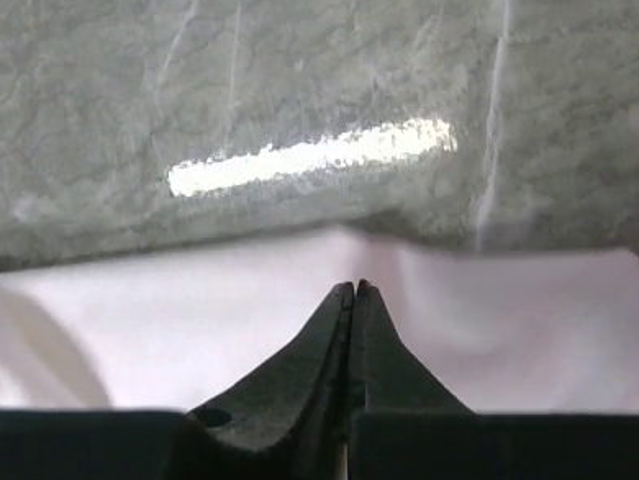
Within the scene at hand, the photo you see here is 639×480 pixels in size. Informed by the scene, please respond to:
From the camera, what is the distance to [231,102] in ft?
0.62

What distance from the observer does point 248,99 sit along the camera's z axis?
18.6 cm

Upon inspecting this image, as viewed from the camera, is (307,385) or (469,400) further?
(469,400)

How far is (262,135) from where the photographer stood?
187 mm

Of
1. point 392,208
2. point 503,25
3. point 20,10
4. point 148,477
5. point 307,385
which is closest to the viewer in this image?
point 148,477

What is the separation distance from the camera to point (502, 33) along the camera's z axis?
155mm

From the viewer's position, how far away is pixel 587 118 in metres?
0.15

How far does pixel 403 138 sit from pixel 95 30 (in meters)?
0.10

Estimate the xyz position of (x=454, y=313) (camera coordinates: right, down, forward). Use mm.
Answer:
(37, 20, 174)

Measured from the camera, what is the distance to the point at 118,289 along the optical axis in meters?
0.22

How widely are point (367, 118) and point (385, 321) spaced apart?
7.3 cm

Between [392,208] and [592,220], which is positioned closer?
[592,220]

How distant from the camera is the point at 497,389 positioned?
17.5 cm

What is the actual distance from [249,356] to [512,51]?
116 millimetres

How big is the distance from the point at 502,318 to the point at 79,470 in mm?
149

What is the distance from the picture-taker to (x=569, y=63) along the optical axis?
5.91 inches

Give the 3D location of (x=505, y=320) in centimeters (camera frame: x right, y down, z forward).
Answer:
(5.0, 2.1, 16.9)

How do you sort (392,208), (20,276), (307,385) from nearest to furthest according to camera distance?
1. (307,385)
2. (392,208)
3. (20,276)

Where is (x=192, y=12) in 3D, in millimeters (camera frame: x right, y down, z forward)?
(-36, -66, 187)

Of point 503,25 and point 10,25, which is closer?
point 503,25

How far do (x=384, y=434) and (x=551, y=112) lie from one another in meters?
0.14

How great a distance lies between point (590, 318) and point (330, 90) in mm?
92

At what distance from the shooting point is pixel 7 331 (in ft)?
0.75
